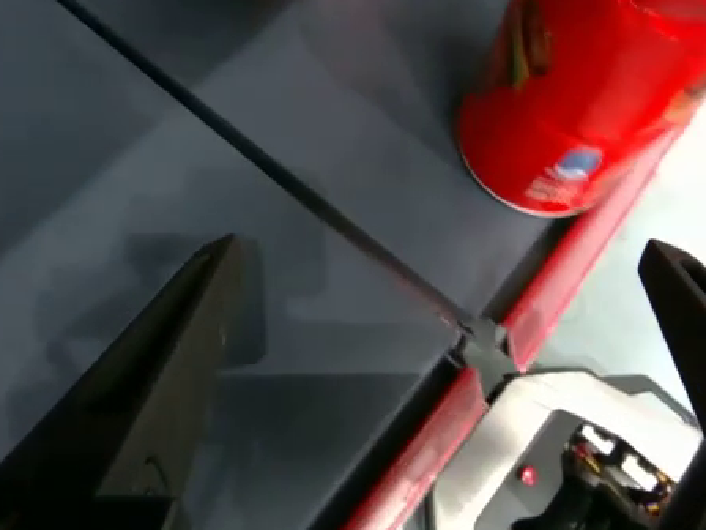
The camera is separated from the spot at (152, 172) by 19.4 centimetres.
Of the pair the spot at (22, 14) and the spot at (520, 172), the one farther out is the spot at (22, 14).
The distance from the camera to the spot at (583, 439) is 91.3 centimetres.
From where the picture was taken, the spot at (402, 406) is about 17.1 centimetres away.
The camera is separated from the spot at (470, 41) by 21.5 centimetres.
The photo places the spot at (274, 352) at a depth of 17.5 centimetres.
